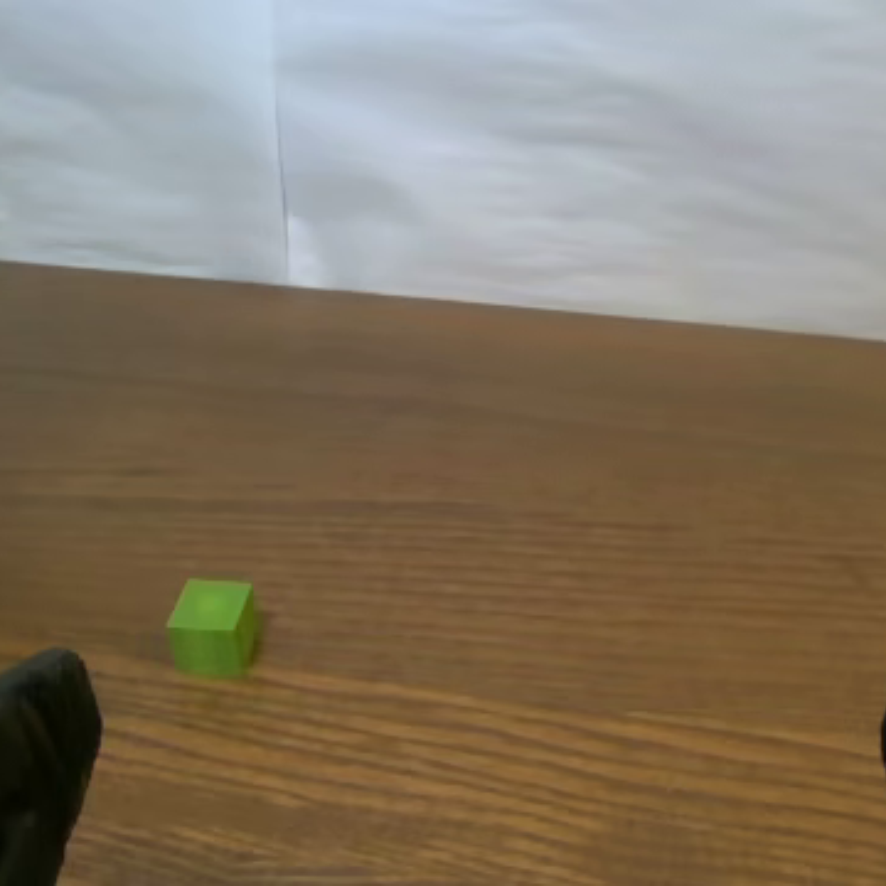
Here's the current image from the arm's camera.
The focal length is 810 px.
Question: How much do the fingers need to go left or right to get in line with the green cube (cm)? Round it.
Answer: 11 centimetres left.

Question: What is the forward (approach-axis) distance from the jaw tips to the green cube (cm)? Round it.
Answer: Estimated 16 centimetres.

